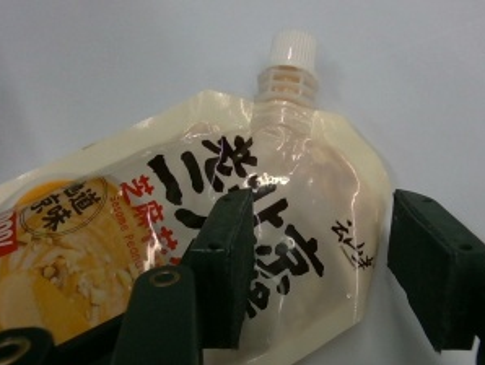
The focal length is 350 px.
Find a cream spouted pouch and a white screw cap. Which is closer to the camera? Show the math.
Cream spouted pouch: pixel (48, 263), depth ≈ 9.4 cm
White screw cap: pixel (293, 44), depth ≈ 12.5 cm
Comparison: 9.4 < 12.5
Answer: cream spouted pouch
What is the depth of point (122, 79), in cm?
14.4
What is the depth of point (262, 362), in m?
0.10
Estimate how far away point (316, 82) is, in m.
0.13
